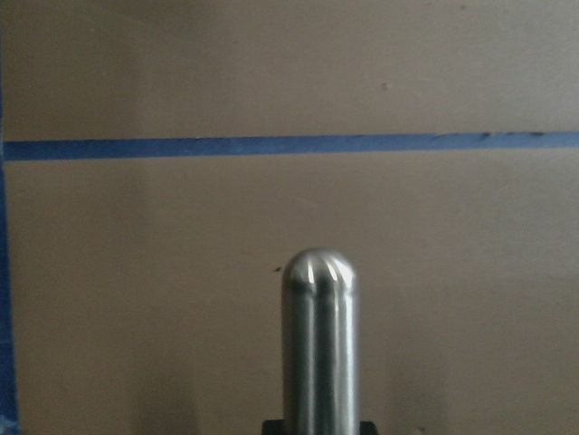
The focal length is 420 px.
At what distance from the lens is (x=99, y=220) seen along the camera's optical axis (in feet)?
0.690

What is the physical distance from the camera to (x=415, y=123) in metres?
0.238

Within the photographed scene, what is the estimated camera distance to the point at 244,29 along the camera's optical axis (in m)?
0.227

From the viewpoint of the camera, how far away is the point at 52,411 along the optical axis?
201 mm

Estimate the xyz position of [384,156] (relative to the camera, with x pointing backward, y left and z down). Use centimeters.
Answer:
(-23.4, -5.3, -3.5)

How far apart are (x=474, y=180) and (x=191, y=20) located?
179mm

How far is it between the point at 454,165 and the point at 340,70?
84mm

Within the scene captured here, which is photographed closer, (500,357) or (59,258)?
(59,258)

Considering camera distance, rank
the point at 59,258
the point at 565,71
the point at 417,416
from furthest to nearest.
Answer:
the point at 565,71 → the point at 417,416 → the point at 59,258

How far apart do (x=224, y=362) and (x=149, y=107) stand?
0.446 feet

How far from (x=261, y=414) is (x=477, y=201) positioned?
0.166 m

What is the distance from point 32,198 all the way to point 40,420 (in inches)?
4.19

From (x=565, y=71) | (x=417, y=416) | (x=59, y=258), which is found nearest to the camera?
(x=59, y=258)

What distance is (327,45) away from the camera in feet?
0.766

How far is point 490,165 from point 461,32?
0.080 meters

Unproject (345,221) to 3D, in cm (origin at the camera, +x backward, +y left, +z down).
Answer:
(-22.8, -3.0, 0.1)

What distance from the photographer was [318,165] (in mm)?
228

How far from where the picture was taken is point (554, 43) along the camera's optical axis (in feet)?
0.835

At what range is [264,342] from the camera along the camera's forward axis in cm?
21.8

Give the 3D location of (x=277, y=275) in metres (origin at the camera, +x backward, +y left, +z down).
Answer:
(-0.221, 0.007, 0.029)

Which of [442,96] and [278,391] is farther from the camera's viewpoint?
[442,96]

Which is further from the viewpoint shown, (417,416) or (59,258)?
(417,416)

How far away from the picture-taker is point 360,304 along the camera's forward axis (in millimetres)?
224
